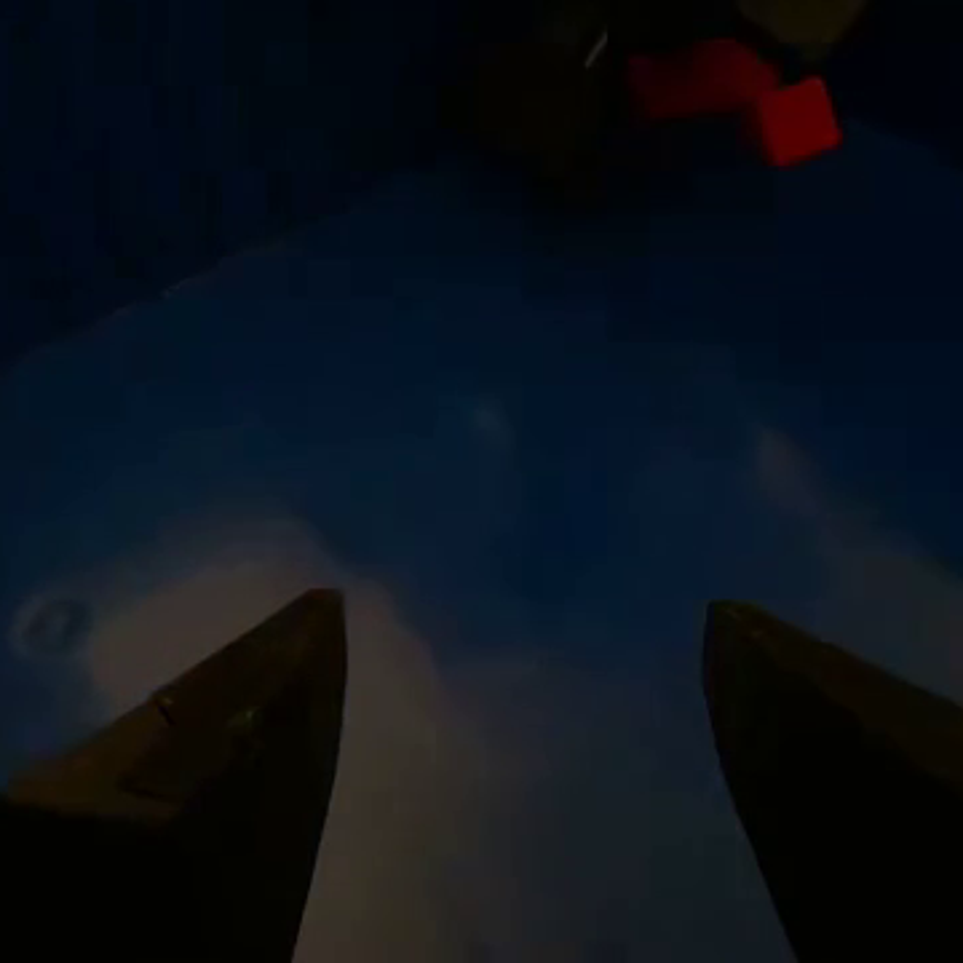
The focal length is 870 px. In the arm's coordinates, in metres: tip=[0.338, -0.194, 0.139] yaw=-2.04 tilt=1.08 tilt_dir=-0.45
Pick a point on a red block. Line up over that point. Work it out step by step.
Red block: at (790, 119)
Where the gripper would land: (499, 916)
Offset right in the picture ≈ 0.129 m
Offset up in the picture ≈ 0.288 m
Picture right, in the arm's axes = (cos(yaw), sin(yaw)) = (cos(-2.04), sin(-2.04)) = (-0.452, -0.892)
Picture up, in the arm's axes = (-sin(yaw), cos(yaw)) = (0.892, -0.452)
Move = offset right × picture right + offset up × picture up = 0.129 × (-0.452, -0.892) + 0.288 × (0.892, -0.452) = (0.199, -0.245) m
Target = tip + move = (0.338, -0.194) + (0.199, -0.245) = (0.537, -0.439) m
Length of the move = √(0.199² + (-0.245)²) = 0.316 m
Lined up to begin with (within 0.02 m)? 0.316 ≥ 0.02, so no
